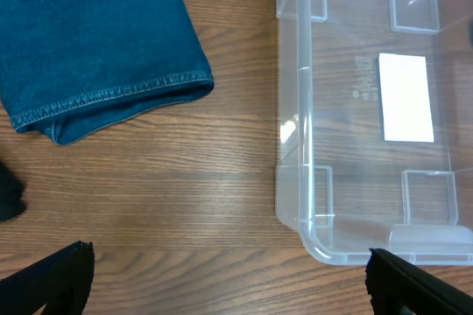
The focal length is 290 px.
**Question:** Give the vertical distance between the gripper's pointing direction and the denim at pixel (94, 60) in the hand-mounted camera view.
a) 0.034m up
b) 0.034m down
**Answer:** a)

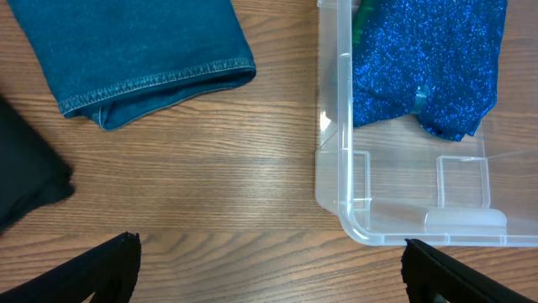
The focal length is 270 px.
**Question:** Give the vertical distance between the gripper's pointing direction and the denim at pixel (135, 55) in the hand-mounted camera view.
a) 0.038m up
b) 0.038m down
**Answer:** a)

